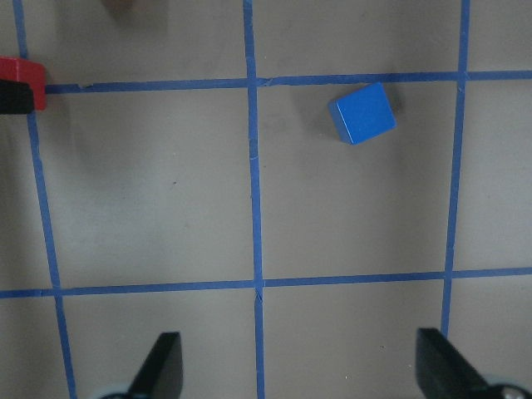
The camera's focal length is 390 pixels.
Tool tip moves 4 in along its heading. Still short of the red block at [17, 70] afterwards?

Yes.

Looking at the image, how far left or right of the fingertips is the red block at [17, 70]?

10.0 in to the left.

